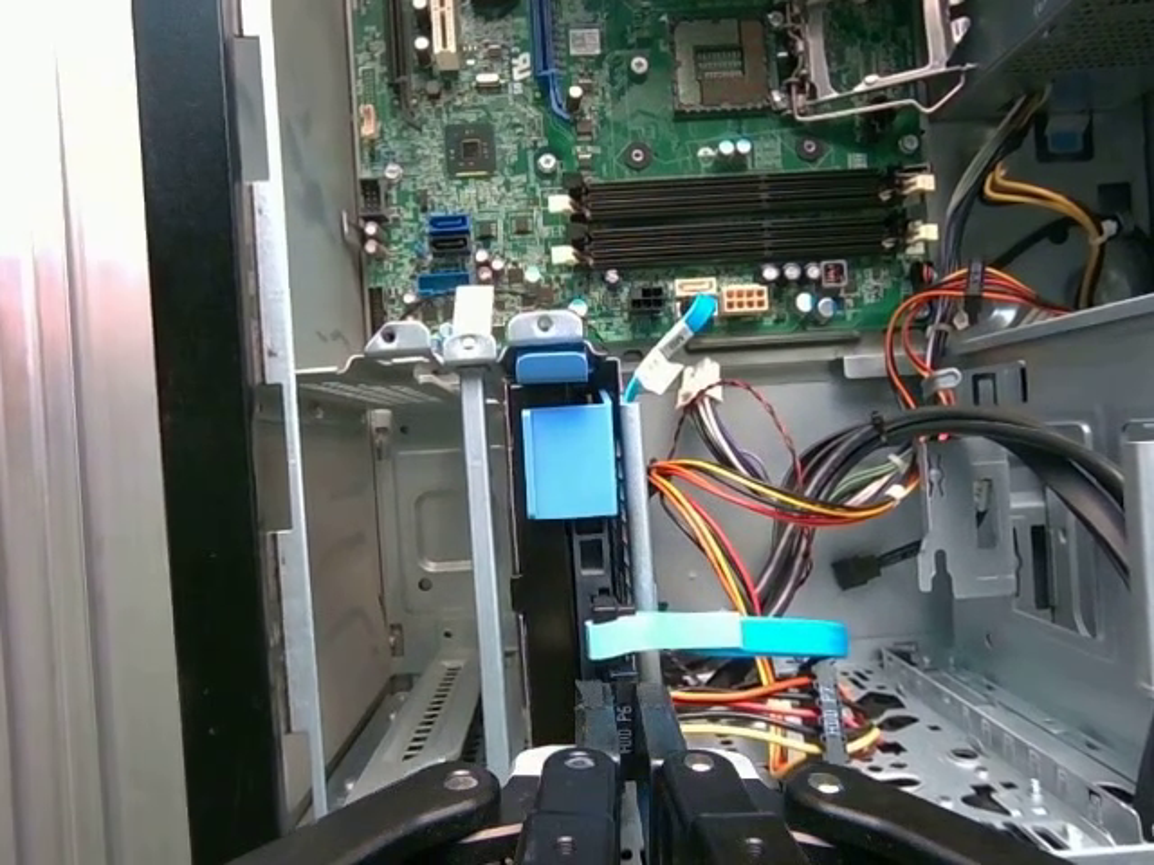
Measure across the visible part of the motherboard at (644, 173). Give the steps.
Real size ~ 24.0 cm
Endpoints: (361, 173), (925, 173)
Size in the image = 925 - 361 = 564 px
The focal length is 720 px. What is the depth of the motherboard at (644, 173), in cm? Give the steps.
Distance from the camera = focal length * real size / size in the image = 720 * 24.0 / 564 = 30.6 cm
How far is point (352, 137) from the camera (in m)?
0.305
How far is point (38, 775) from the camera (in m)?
0.322
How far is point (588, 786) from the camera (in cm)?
10.4
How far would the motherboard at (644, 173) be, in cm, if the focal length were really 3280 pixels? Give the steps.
Distance from the camera = focal length * real size / size in the image = 3280 * 24.0 / 564 = 139.6 cm
